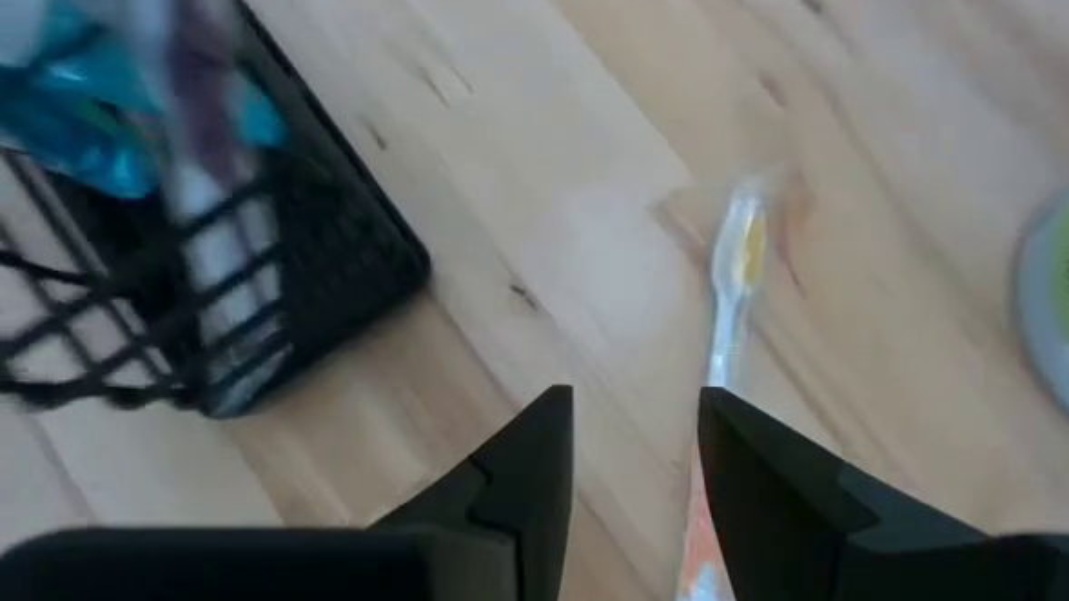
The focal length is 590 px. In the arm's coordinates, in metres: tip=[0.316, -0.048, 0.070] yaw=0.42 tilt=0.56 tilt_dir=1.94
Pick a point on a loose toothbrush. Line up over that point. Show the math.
Loose toothbrush: pixel (737, 293)
Spot straight below the gripper: (606, 417)
Error right in the image ≈ 0.045 m
Error up in the image ≈ 0.042 m
Image right, in the arm's axes = (cos(yaw), sin(yaw)) = (cos(0.42), sin(0.42)) = (0.913, 0.408)
Image up, in the arm's axes = (-sin(yaw), cos(yaw)) = (-0.408, 0.913)
Move = error right × image right + error up × image up = 0.045 × (0.913, 0.408) + 0.042 × (-0.408, 0.913) = (0.024, 0.057) m
Goal = tip + move = (0.316, -0.048) + (0.024, 0.057) = (0.340, 0.009) m
Length of the move = √(0.024² + 0.057²) = 0.062 m
Lined up before moving (within 0.02 m)? 0.062 ≥ 0.02, so no
